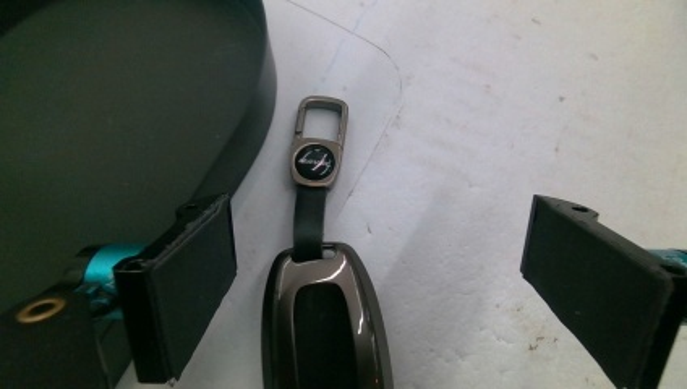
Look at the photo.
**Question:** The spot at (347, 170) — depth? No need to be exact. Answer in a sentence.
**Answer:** I'd estimate 15 cm.

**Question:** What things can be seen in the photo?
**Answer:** Key fob with clip, dark tray, gripper jaws, white surface

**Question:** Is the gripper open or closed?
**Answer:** The gripper is open.

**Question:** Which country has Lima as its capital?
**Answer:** Peru

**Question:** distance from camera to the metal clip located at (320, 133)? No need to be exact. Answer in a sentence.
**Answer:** I'd say 15 cm.

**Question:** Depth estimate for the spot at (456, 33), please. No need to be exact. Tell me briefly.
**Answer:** Looks like 17 cm.

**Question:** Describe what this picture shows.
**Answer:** A dark key fob with a strap and metal clip lies on a scuffed white surface beside a dark tray, between two black gripper jaws.

